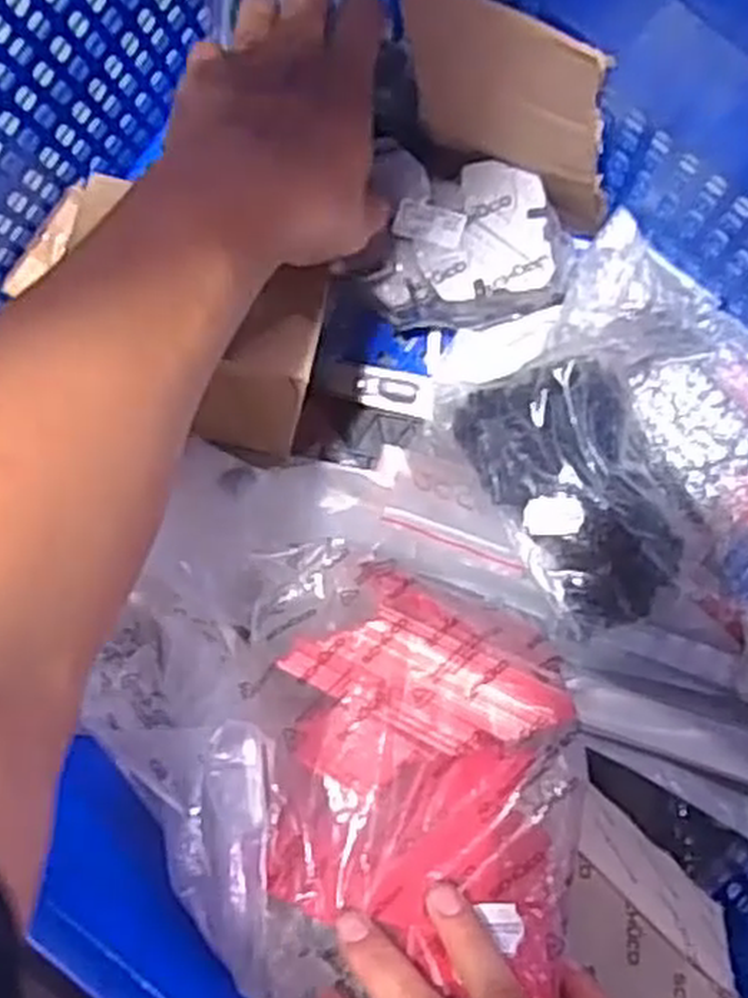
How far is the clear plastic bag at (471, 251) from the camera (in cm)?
54.1
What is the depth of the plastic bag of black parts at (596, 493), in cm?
52.7
